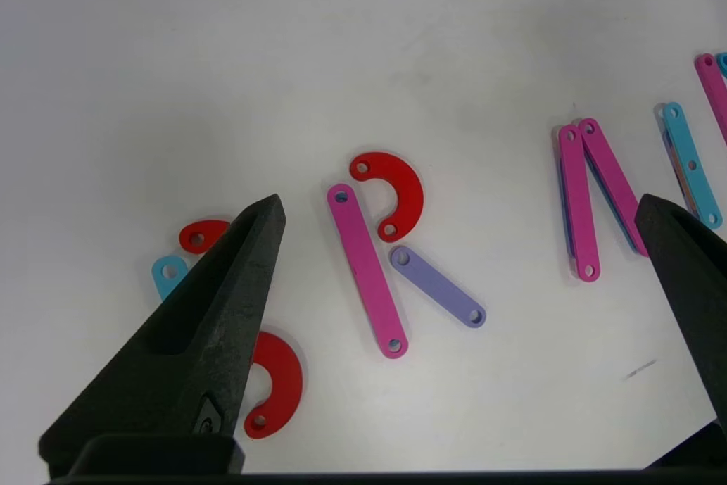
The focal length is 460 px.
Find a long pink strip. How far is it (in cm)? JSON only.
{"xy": [569, 135], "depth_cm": 37.8}
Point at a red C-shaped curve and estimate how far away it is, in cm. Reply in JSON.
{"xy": [272, 413], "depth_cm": 30.3}
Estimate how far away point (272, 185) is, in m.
0.325
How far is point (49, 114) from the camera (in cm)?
29.6
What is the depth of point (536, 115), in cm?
38.2
